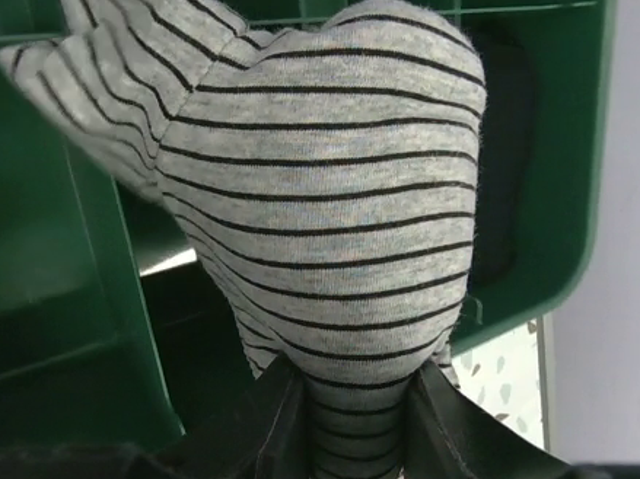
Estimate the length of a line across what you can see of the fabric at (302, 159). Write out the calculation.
Physical size ~ 6.4 cm
Edge pixels: (189, 239), (469, 43)
Apparent size = sqrt((469 - 189)**2 + (239 - 43)**2) = 342 px
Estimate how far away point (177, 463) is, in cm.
7.3
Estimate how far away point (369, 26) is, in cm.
9.4
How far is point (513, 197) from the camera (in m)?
0.256
